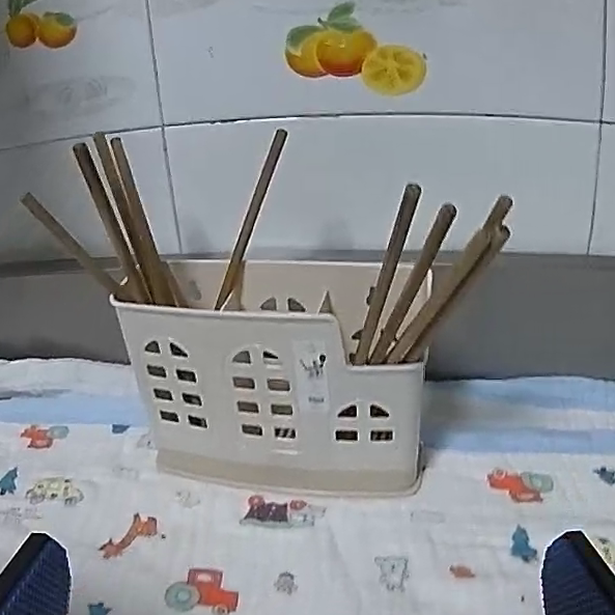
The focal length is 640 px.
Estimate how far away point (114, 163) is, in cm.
34.6
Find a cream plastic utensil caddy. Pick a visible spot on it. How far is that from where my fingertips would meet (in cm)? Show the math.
Where the fingertips would meet: at (306, 542), depth ~ 12.9 cm
Cream plastic utensil caddy: at (259, 397), depth ~ 39.8 cm
Forward = object depth - fingertip depth = 39.8 - 12.9 = 26.9 cm
Right of the fingertips ~ -2.7 cm
Down from the fingertips ~ -1.7 cm
Distance = sqrt(forward**2 + right**2 + down**2) = sqrt(26.9**2 + (-2.7)**2 + (-1.7)**2) = 27.1 cm
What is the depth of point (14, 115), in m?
0.467
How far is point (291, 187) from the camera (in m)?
0.478
